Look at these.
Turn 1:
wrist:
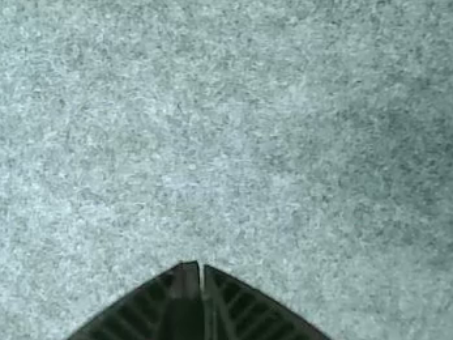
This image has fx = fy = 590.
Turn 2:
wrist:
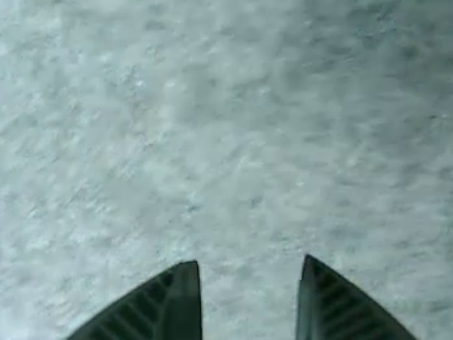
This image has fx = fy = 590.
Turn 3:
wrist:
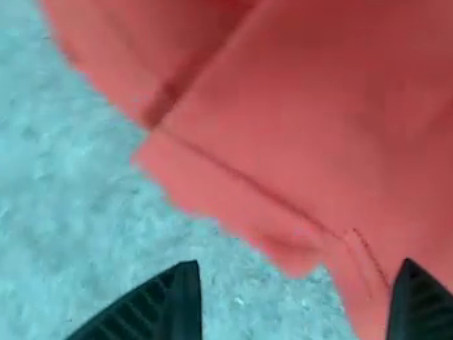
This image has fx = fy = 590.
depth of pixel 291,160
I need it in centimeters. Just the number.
20.6
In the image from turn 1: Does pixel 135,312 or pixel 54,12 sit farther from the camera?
pixel 54,12
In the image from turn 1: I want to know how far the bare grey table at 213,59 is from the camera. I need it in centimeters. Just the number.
20.8
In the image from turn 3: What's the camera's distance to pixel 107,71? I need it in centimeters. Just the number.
21.3
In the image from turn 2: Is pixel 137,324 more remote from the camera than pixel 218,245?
no
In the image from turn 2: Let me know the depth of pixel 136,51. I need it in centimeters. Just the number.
19.9
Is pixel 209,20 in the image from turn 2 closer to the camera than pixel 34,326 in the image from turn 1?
yes
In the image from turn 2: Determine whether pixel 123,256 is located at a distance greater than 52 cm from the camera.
no
